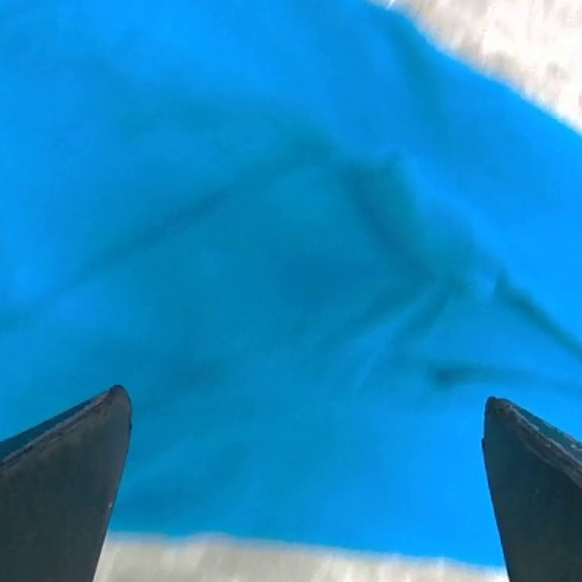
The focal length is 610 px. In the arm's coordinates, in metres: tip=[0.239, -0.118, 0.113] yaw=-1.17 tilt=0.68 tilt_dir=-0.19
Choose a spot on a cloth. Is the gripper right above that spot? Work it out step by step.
Cloth: at (204, 183)
Going straight down, the gripper lands at: (209, 301)
Gap right in the picture ≈ -0.001 m
Gap up in the picture ≈ 0.045 m
Picture right, in the arm's axes = (cos(yaw), sin(yaw)) = (cos(-1.17), sin(-1.17)) = (0.390, -0.921)
Picture up, in the arm's axes = (-sin(yaw), cos(yaw)) = (0.921, 0.390)
Move = gap right × picture right + gap up × picture up = -0.001 × (0.390, -0.921) + 0.045 × (0.921, 0.390) = (0.041, 0.018) m
Goal = tip + move = (0.239, -0.118) + (0.041, 0.018) = (0.280, -0.100) m
Distance to move = √(0.041² + 0.018²) = 0.045 m
Lined up (within 0.02 m)? 0.045 ≥ 0.02, so no
